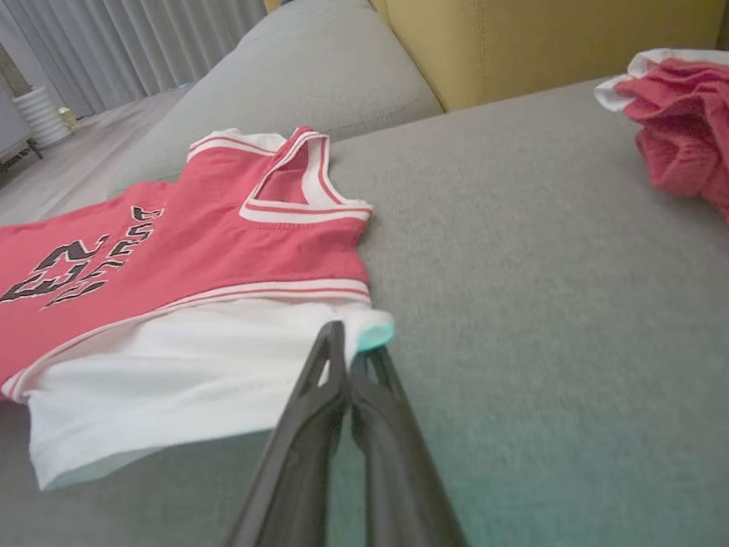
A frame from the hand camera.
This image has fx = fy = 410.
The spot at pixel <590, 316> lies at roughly 17.7 cm from the camera.
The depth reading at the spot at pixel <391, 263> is 22.7 cm.
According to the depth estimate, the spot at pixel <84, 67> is 330.2 cm from the camera.
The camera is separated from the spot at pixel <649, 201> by 22.4 cm.
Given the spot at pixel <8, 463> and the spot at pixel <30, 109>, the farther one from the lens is the spot at pixel <30, 109>.
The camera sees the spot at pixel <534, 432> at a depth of 14.7 cm.
